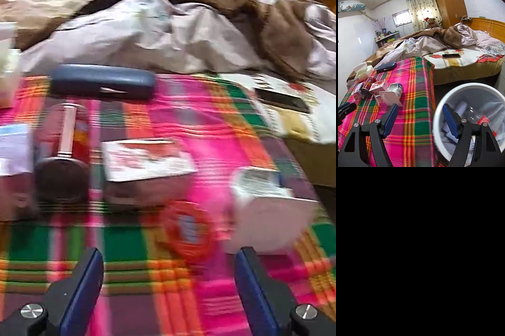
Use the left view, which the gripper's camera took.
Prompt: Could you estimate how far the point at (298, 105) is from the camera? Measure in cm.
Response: 73.6 centimetres

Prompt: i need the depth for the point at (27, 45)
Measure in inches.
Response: 19.2 inches

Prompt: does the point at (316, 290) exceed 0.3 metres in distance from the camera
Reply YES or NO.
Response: NO

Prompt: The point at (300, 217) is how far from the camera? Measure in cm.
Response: 21.0 centimetres

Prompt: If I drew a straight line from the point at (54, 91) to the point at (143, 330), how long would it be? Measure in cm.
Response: 32.1 centimetres

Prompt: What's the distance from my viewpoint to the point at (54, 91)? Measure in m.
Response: 0.372 metres

